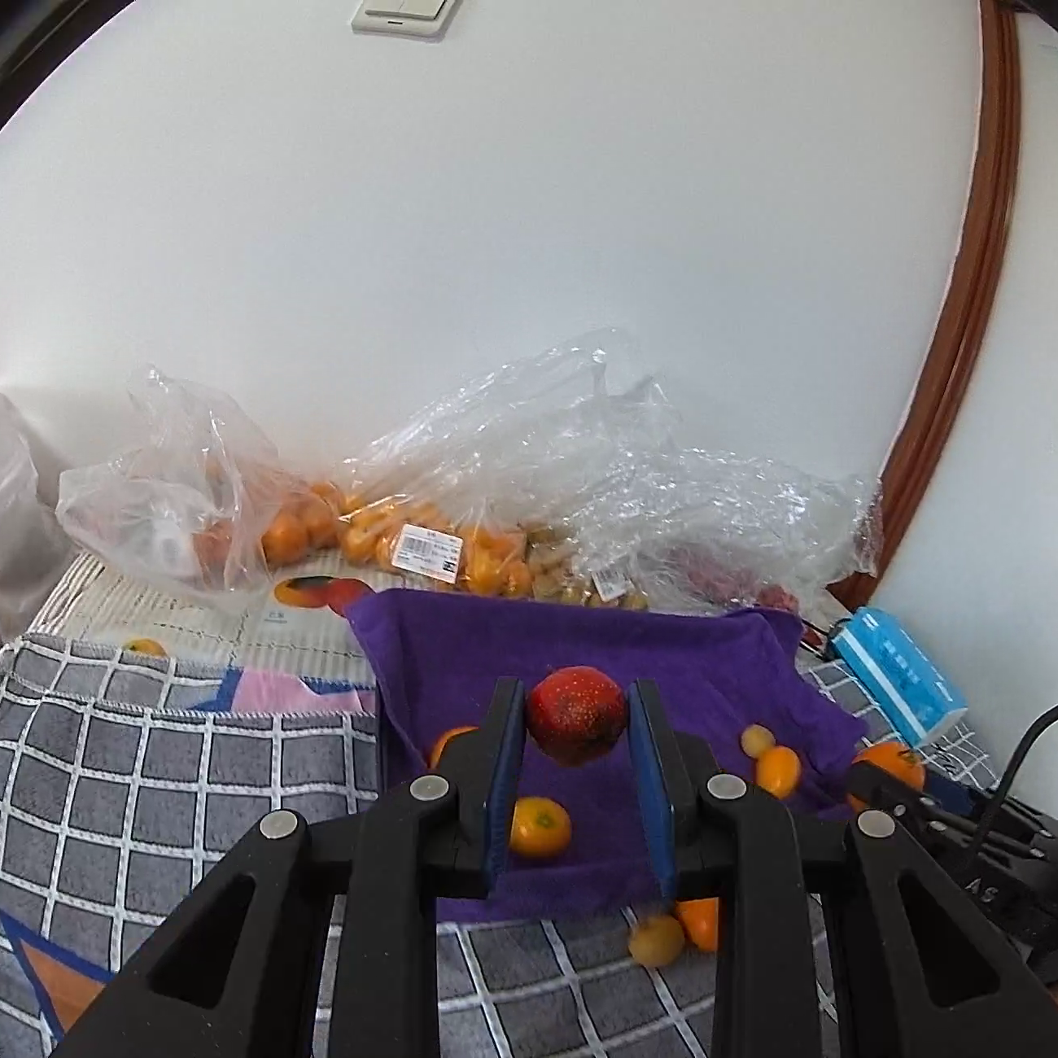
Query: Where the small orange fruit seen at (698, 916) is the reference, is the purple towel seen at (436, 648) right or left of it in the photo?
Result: left
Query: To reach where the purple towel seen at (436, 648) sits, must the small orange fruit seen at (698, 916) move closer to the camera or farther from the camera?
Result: farther
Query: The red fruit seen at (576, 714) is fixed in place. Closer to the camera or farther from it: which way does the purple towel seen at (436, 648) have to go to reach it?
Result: closer
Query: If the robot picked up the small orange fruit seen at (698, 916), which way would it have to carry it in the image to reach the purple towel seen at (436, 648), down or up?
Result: up
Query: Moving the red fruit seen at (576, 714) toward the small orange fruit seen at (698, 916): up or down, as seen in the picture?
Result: down
